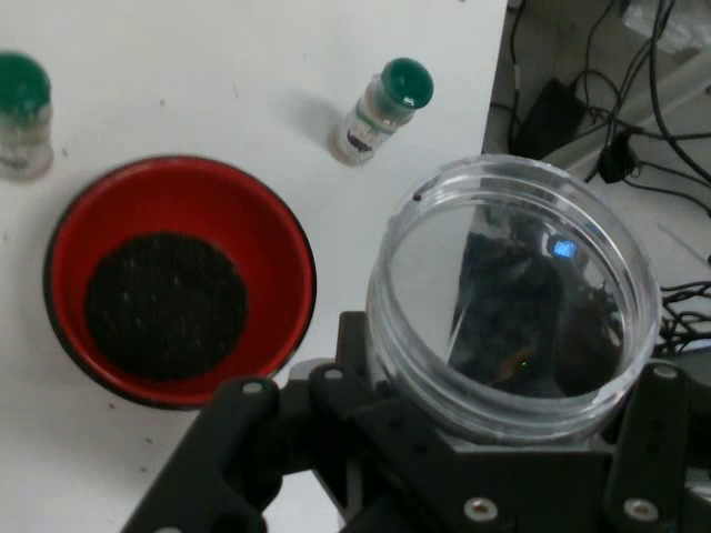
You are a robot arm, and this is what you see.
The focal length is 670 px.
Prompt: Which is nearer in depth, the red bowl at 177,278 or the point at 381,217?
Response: The red bowl at 177,278.

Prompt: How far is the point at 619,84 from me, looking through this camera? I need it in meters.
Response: 1.384 m.

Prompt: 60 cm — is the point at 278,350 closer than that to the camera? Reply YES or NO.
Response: YES.

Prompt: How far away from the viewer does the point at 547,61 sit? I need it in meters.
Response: 1.337 m.

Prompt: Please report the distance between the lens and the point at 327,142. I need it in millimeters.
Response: 522 mm.

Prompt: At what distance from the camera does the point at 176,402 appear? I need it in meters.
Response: 0.386 m.

